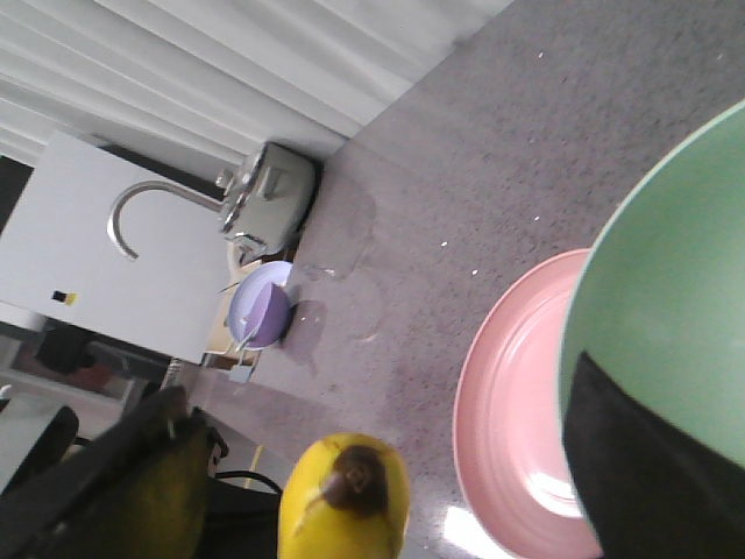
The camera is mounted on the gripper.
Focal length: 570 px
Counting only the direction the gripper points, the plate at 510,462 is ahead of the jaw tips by 229 millimetres.
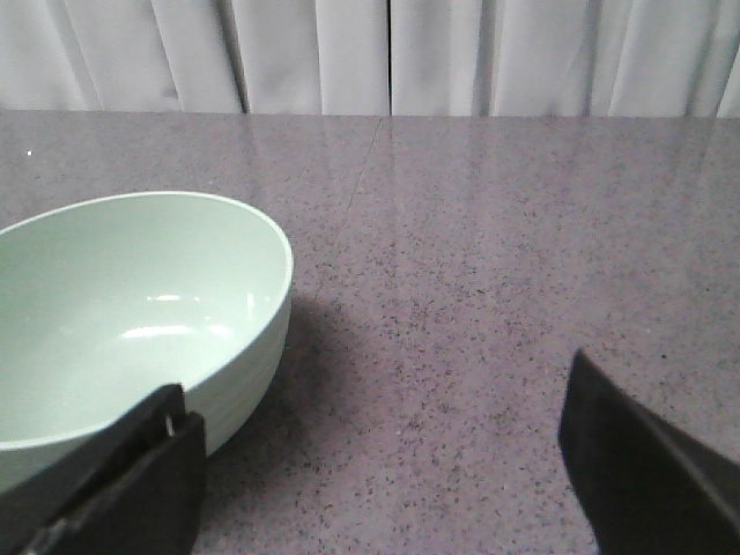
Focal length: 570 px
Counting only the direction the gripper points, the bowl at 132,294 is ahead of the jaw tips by 249 millimetres.
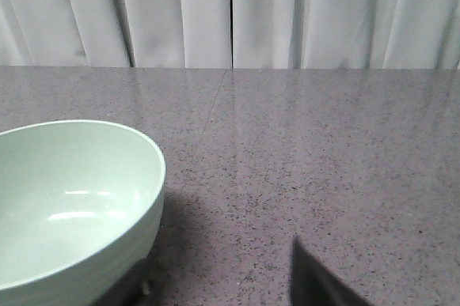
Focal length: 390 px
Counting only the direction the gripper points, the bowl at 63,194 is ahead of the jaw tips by 252 millimetres.
